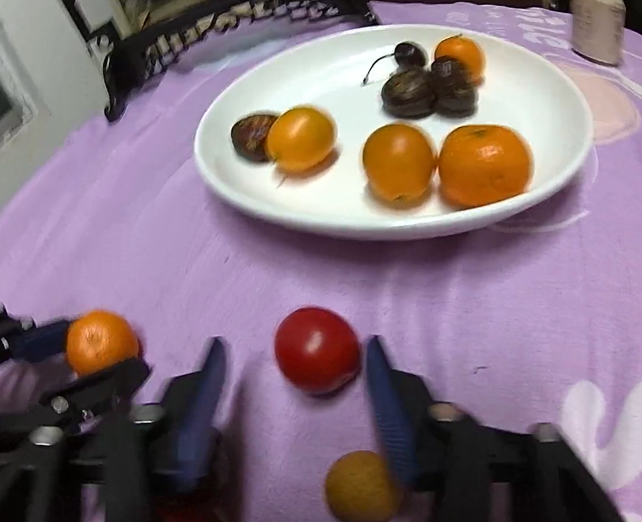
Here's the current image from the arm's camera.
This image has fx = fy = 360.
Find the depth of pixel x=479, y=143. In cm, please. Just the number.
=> 13.5
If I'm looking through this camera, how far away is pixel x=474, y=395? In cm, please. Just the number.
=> 11.5
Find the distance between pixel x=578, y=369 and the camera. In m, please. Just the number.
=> 0.106
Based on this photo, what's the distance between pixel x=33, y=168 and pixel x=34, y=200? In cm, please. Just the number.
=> 94.6
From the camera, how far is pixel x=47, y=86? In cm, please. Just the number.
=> 89.1
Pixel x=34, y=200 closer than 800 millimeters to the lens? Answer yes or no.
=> Yes
